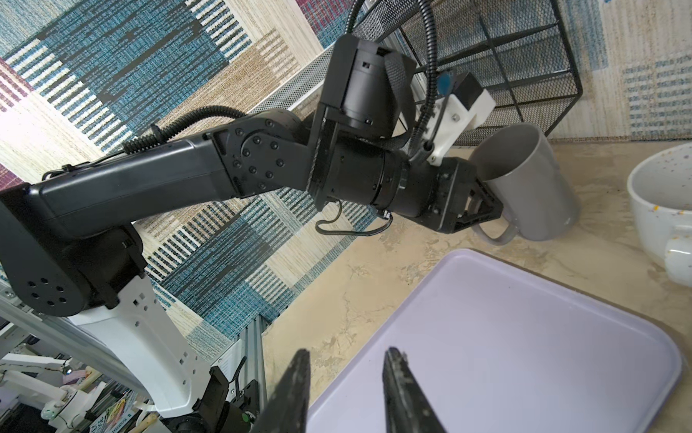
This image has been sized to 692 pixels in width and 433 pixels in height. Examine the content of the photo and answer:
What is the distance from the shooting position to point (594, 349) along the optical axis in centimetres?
25.4

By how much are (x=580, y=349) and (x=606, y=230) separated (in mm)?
157

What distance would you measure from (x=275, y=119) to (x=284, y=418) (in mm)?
193

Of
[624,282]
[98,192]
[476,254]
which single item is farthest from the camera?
[476,254]

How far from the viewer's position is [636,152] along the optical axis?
37.8 centimetres

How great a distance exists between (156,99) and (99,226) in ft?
1.50

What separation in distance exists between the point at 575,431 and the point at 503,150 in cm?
27.0

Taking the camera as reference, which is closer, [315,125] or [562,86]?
[315,125]

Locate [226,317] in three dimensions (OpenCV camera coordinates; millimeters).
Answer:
(-332, 262, 722)

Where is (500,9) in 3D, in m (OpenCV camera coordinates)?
(0.268, -0.338, 0.450)

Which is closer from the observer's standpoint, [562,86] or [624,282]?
[624,282]

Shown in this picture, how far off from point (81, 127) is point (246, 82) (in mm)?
344

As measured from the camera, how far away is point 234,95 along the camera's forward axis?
0.62m

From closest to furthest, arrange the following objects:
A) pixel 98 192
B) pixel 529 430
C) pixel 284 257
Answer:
pixel 98 192 < pixel 529 430 < pixel 284 257

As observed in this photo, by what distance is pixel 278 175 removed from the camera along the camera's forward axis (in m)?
0.21

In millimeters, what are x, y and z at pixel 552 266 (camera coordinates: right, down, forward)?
(269, 61, 337)

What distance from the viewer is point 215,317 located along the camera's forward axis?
0.71 metres

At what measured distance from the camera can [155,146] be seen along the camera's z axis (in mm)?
223

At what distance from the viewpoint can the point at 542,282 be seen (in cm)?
32.1

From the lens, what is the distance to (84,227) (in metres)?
0.23

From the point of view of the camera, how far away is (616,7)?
0.34 m

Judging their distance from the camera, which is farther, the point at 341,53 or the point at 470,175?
the point at 470,175

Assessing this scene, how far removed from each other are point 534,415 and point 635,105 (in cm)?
44.3
